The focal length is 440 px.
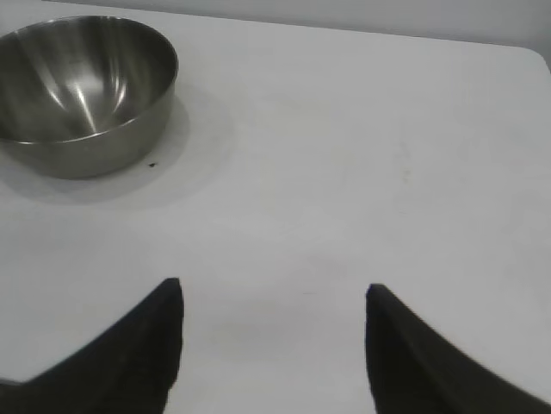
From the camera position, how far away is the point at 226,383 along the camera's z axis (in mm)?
306

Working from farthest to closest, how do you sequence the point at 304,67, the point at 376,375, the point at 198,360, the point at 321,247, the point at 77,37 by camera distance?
the point at 304,67
the point at 77,37
the point at 321,247
the point at 198,360
the point at 376,375

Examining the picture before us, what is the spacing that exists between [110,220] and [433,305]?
28.3 centimetres

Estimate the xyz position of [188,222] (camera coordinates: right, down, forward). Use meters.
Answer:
(-0.081, 0.022, 0.397)

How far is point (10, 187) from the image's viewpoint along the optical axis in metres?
0.42

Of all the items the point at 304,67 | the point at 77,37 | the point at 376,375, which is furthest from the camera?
the point at 304,67

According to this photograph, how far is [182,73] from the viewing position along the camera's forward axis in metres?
0.55

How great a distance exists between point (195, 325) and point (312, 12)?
483mm

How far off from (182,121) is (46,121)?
138mm

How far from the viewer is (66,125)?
475mm

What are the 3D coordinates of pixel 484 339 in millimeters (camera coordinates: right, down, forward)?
(151, 104, 328)

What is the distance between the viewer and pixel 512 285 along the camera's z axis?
0.36m

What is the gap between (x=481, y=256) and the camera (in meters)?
0.38

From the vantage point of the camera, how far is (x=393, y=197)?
16.41 inches

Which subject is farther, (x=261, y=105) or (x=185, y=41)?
(x=185, y=41)

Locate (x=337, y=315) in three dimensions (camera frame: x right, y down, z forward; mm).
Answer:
(46, 90, 339)

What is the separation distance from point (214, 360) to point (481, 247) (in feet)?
0.79

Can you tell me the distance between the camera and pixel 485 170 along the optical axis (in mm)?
441

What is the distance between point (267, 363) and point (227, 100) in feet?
1.01

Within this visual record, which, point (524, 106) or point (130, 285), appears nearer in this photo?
point (130, 285)

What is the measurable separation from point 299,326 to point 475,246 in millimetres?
170

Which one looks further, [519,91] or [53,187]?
[519,91]

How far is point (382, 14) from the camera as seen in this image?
0.62 m
